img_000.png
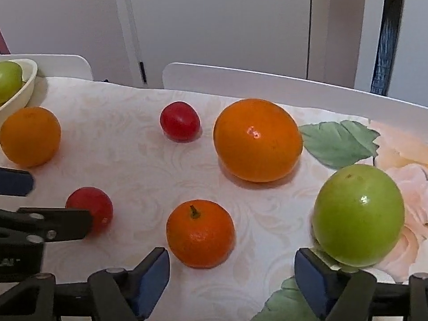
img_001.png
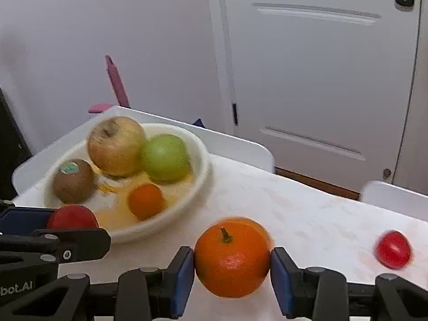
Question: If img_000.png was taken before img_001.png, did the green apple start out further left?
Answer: no

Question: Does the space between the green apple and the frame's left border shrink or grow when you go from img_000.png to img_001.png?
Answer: shrink

